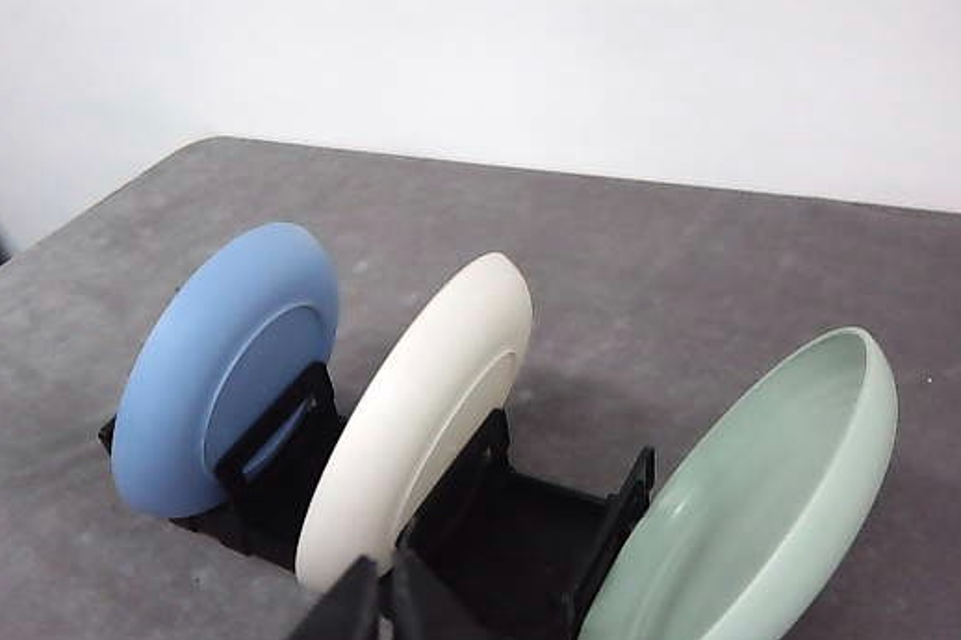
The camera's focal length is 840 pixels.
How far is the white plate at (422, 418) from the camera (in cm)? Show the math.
True span ~ 17.8 cm
Opposite edges: (300, 582), (521, 275)
Span in the image = sqrt((521 - 300)**2 + (582 - 275)**2) = 378 px
Distance from the camera = focal length * true span / span in the image = 840 * 17.8 / 378 = 39.6 cm
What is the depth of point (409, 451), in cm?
36.0
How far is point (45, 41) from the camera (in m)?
1.239
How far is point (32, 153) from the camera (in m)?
1.497
